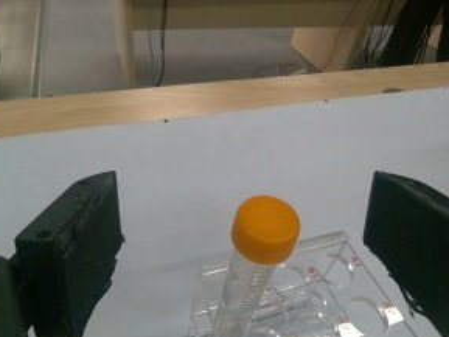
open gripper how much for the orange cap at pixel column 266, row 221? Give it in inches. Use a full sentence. The orange cap at pixel column 266, row 221 has a width of 0.8 in.
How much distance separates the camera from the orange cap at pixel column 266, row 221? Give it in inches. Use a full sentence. The orange cap at pixel column 266, row 221 is at a depth of 4.2 in.
